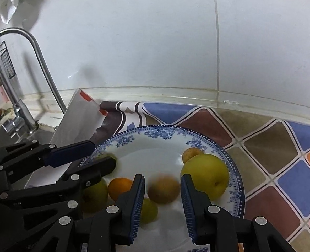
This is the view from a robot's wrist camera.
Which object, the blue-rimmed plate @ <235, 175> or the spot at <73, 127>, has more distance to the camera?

The spot at <73, 127> is the farther one.

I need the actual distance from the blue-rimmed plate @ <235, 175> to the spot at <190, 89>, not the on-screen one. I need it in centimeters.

About 13.8 centimeters, straight-line.

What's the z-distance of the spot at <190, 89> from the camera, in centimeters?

The camera is 23.5 centimeters from the spot at <190, 89>.

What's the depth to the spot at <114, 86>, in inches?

About 11.4 inches from the camera.

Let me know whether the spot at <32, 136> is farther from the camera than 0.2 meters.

yes

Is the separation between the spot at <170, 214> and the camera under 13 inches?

yes

